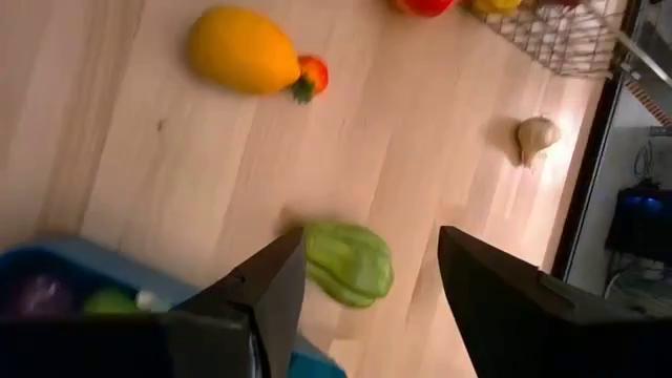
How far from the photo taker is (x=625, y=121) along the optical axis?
553mm

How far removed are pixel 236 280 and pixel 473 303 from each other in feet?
0.189

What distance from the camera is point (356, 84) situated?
0.327 meters

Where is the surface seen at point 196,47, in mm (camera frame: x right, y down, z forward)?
(-91, -93, 222)

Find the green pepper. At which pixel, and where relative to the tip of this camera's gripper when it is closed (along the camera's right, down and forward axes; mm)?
(349,263), offset (1, 43, 181)

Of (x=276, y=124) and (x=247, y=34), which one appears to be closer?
(x=247, y=34)

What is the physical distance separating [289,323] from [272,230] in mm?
213

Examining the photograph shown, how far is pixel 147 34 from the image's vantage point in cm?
24.0

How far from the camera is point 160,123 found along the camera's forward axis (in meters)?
0.252

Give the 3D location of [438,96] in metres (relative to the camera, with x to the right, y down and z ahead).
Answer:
(0.114, -0.104, 0.379)

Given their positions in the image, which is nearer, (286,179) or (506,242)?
(286,179)

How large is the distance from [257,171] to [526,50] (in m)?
0.385

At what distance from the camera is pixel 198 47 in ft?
0.726

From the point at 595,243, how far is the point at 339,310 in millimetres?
481

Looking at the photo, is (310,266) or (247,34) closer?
(247,34)

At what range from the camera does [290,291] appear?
94 millimetres

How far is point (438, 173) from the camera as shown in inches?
15.58

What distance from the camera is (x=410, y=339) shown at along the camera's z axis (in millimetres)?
414
